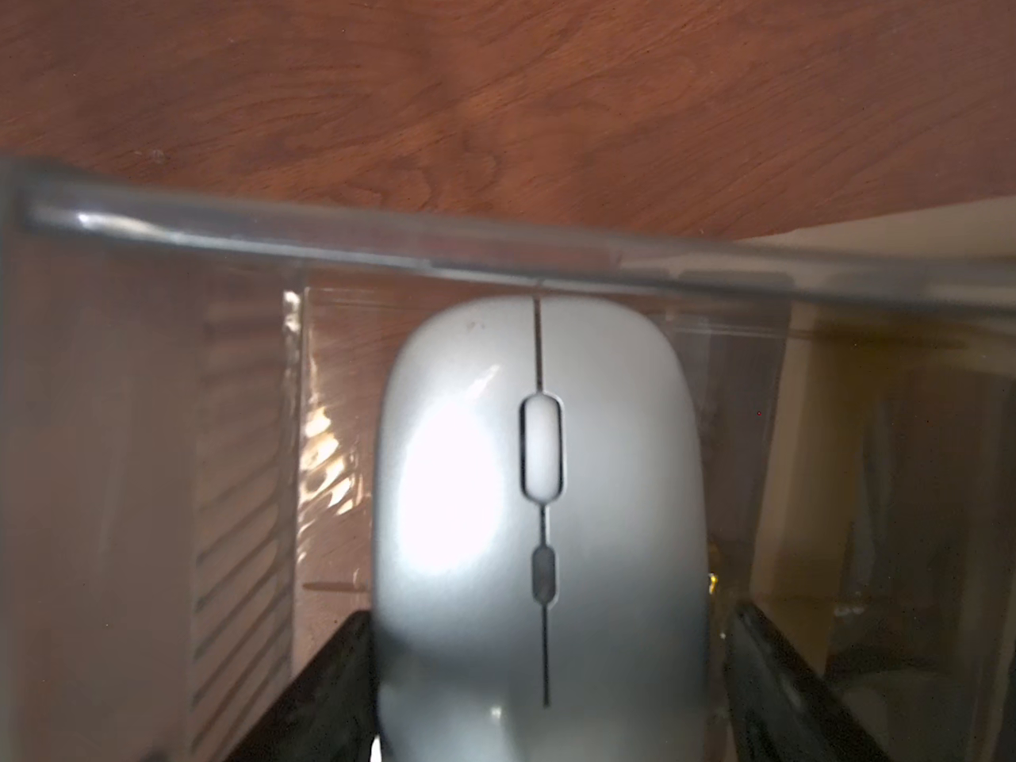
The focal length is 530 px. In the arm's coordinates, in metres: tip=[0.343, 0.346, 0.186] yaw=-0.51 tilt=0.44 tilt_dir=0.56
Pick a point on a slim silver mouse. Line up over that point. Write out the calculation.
Slim silver mouse: at (540, 493)
Going straight down, the gripper lands at: (566, 642)
Gap right in the picture ≈ -0.007 m
Gap up in the picture ≈ 0.028 m
Picture right, in the arm's axes = (cos(yaw), sin(yaw)) = (cos(-0.51), sin(-0.51)) = (0.873, -0.488)
Picture up, in the arm's axes = (-sin(yaw), cos(yaw)) = (0.488, 0.873)
Move = gap right * picture right + gap up * picture up = -0.007 * (0.873, -0.488) + 0.028 * (0.488, 0.873) = (0.008, 0.028) m
Goal = tip + move = (0.343, 0.346) + (0.008, 0.028) = (0.351, 0.374) m
Length of the move = sqrt(0.008^2 + 0.028^2) = 0.029 m
Lined up before the move (within 0.02 m)? 0.029 >= 0.02, so no
